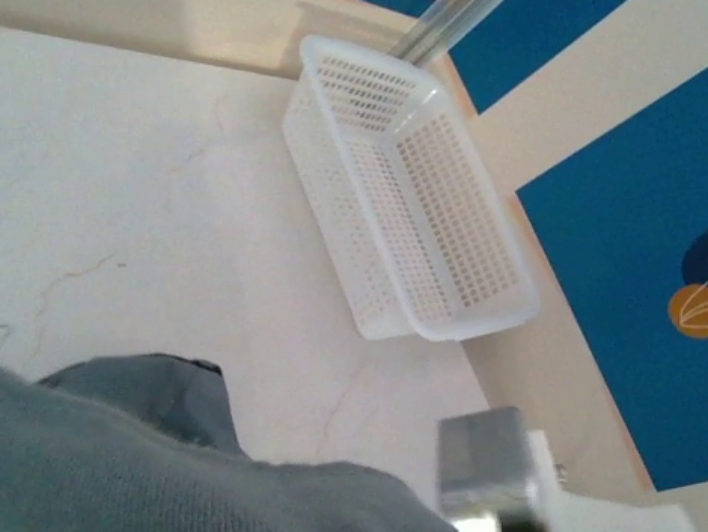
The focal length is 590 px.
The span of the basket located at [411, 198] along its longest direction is 355 millimeters.
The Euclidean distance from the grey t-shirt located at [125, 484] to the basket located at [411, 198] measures 766 millimeters.
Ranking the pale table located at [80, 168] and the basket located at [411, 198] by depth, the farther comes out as the basket.
